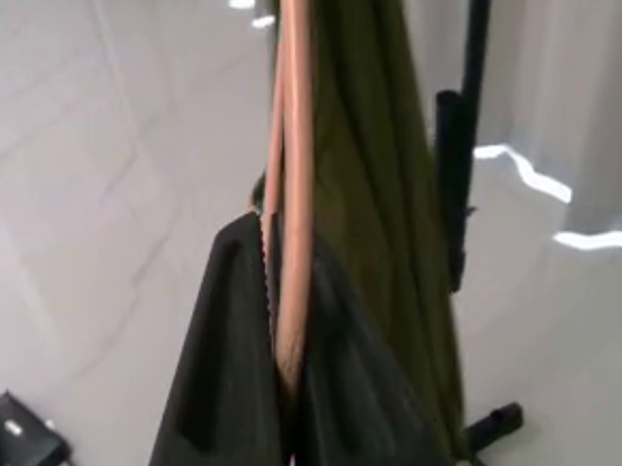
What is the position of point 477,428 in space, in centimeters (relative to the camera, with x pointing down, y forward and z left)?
(34.5, 125.4, -28.9)

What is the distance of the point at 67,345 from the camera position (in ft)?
4.904

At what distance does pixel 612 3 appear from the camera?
4.287ft

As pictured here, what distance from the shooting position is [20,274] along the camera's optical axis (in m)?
1.681

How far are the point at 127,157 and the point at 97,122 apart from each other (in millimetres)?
249

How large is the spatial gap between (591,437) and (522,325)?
0.261 m

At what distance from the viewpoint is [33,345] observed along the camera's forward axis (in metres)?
1.501

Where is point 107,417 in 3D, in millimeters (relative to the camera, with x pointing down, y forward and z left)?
(375, 1348, 410)

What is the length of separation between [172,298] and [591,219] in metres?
0.924

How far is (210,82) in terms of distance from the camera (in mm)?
2277

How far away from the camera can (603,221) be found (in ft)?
5.112

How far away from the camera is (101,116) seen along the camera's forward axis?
7.193ft

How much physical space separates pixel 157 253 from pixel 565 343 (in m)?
0.930

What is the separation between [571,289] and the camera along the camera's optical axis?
1.512 meters

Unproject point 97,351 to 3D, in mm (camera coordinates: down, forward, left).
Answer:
(263, 1478, 472)

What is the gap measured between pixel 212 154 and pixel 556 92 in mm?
902

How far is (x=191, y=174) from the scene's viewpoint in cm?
192.1

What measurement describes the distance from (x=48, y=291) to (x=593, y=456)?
1.209m
